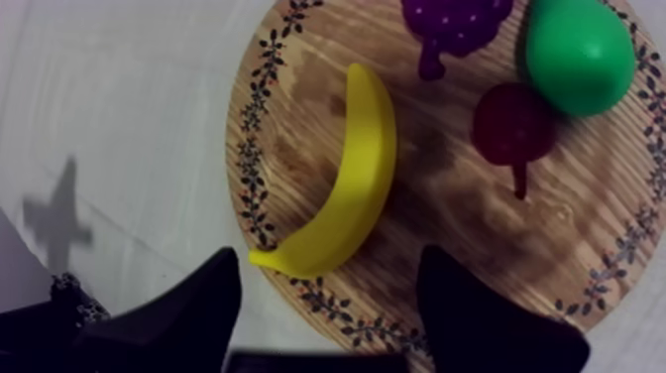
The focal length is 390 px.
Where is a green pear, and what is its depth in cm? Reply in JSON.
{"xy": [578, 54], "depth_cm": 15.2}
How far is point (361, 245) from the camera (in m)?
0.252
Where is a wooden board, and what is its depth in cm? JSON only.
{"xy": [477, 233], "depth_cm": 22.7}
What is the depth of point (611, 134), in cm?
19.1
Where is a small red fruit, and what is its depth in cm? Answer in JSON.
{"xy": [513, 120], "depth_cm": 17.8}
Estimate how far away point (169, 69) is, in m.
0.309
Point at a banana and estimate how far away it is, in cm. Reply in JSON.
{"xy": [362, 173], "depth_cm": 21.5}
